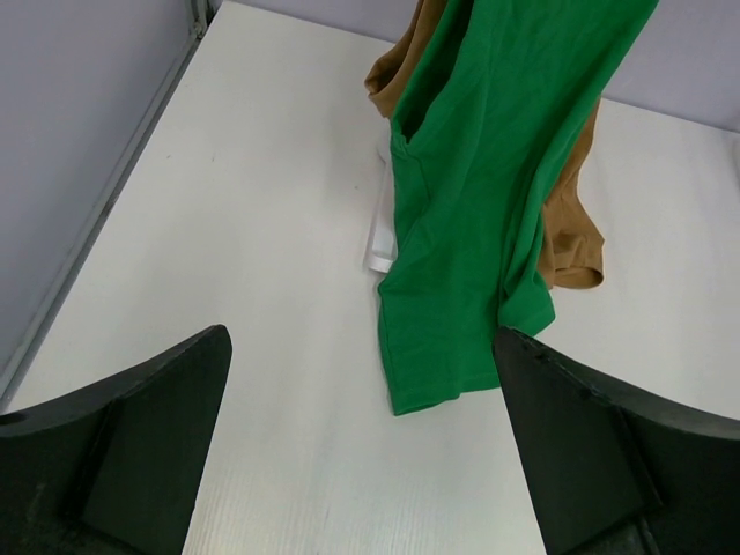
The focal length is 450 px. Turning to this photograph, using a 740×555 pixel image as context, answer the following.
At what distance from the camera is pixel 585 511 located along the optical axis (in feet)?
0.299

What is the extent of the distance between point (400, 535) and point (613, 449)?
0.357 meters

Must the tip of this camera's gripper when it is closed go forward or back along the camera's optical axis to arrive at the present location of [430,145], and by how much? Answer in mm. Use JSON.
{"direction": "forward", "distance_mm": 213}

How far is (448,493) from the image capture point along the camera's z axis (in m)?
0.405

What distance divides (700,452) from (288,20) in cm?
72.8

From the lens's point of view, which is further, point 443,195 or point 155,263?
point 155,263

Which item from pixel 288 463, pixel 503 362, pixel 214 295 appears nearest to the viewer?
pixel 503 362

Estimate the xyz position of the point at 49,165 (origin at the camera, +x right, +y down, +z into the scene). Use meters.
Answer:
(-0.307, -0.110, 0.424)

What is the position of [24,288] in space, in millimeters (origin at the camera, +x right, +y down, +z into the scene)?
(-334, 7, 429)

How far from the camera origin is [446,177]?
385mm

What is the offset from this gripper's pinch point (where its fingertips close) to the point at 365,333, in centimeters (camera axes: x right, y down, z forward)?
(-0.4, 3.3, 30.9)

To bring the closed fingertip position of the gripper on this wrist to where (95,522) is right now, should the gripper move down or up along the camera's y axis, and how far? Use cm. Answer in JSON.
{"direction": "down", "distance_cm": 2.3}

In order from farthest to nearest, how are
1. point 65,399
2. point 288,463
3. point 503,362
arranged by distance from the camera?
point 288,463 > point 503,362 > point 65,399

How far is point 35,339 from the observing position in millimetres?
414

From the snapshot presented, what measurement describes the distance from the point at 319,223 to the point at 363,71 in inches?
10.27

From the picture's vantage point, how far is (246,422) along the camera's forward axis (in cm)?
40.4

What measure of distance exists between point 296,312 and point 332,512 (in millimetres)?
186

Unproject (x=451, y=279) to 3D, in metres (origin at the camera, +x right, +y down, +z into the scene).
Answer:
(0.081, -0.002, 0.459)

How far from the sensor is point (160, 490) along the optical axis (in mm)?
101

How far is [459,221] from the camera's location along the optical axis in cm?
46.4

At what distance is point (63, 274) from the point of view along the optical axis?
0.452 metres

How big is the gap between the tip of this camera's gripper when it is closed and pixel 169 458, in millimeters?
67

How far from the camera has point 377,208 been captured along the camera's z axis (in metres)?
0.515

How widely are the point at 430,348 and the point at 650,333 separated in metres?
0.273

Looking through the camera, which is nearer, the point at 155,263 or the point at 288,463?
the point at 288,463

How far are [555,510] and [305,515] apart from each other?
1.065 ft

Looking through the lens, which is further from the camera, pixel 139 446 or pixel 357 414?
pixel 357 414
